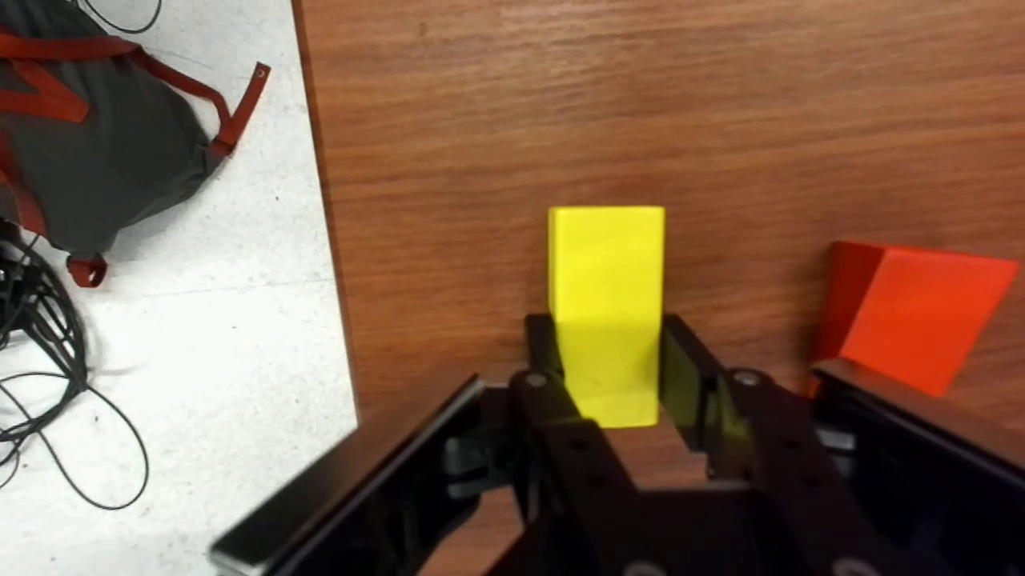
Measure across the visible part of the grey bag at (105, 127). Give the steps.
Actual size ≈ 31.0 cm
Edge pixels: (65, 251), (133, 42)
Size in the image = √((133 − 65)² + (251 − 42)²) = 220 px
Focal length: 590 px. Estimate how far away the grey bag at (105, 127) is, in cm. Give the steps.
Distance = focal length × actual size / size in the image = 590 × 31.0 / 220 = 83.1 cm
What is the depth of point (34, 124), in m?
0.709
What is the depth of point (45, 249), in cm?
95.8
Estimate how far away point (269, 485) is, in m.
1.013
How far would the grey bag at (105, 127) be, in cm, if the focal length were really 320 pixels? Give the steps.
Distance = focal length × actual size / size in the image = 320 × 31.0 / 220 = 45.1 cm
